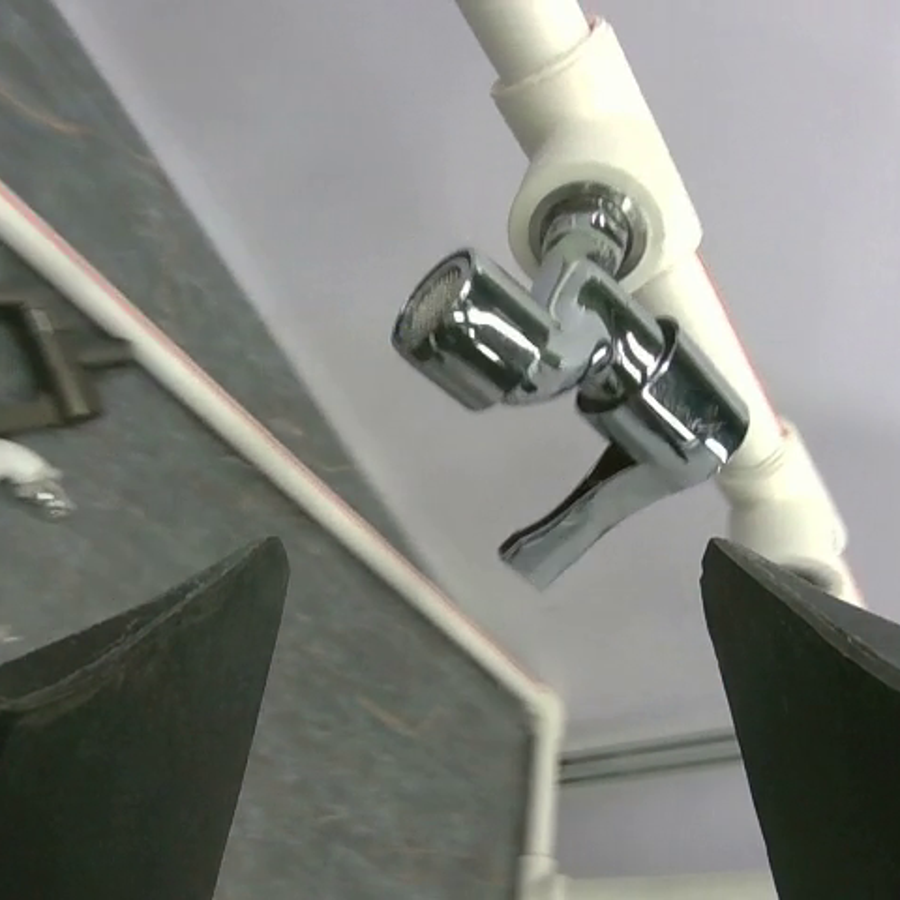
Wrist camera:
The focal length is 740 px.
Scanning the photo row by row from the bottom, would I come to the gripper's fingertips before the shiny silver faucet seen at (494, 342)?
Yep.
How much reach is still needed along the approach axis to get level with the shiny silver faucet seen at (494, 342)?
1.1 cm.
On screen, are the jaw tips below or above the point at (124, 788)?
Above.
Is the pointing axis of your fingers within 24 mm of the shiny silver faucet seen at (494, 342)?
Nope.
